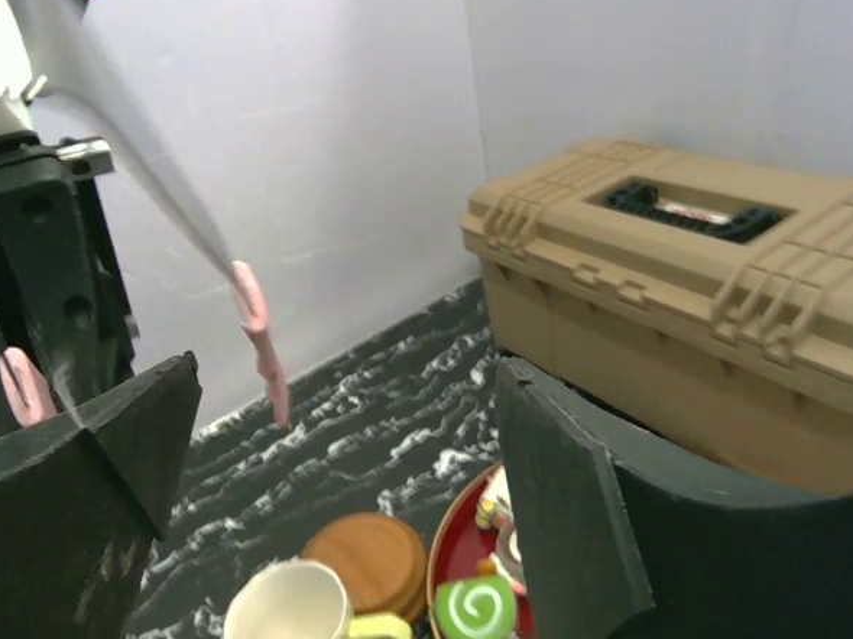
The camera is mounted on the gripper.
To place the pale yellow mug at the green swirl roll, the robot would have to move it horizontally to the right in the image.
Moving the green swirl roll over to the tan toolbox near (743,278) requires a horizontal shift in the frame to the right.
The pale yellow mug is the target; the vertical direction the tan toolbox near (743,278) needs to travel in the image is down.
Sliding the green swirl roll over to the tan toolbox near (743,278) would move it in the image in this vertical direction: up.
